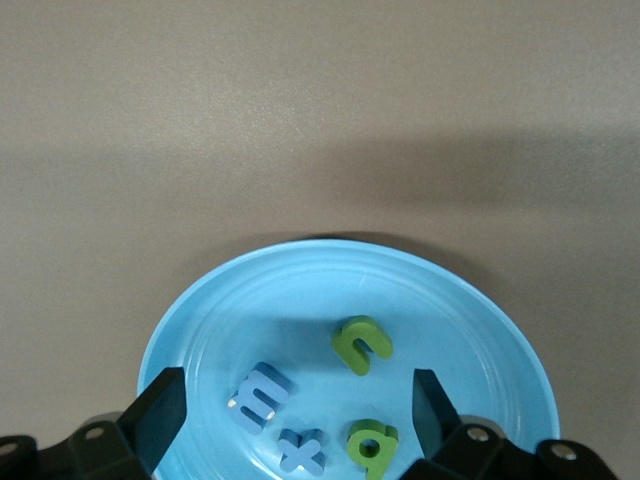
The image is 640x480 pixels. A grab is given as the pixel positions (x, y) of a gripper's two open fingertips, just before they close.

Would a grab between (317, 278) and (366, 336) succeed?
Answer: No

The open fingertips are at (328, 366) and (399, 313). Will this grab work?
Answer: Yes

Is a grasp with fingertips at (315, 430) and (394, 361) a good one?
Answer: No

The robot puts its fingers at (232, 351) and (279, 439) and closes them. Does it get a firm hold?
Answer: No

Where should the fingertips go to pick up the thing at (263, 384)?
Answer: [[221, 373], [294, 420]]

